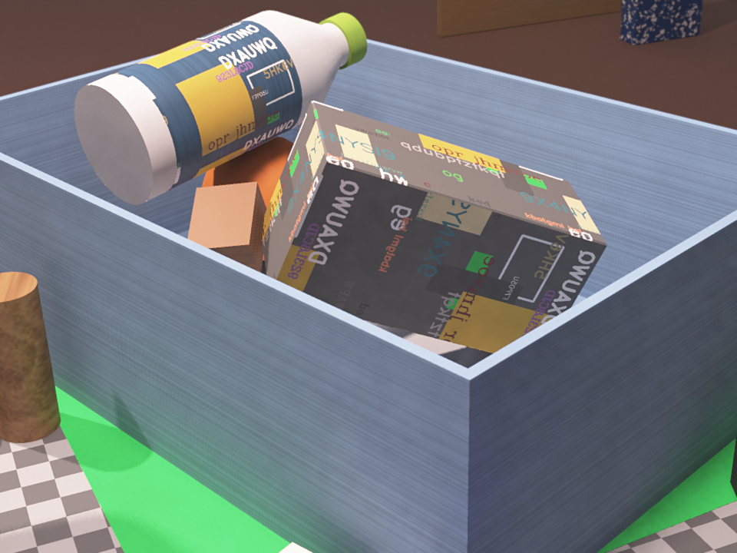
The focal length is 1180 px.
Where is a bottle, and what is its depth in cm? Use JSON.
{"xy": [209, 100], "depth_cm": 59.7}
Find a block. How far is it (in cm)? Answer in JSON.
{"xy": [230, 222], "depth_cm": 55.7}
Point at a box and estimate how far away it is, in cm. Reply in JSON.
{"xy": [425, 233], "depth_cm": 52.7}
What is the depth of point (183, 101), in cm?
58.9
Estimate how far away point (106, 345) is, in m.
0.550
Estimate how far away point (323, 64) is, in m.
0.645
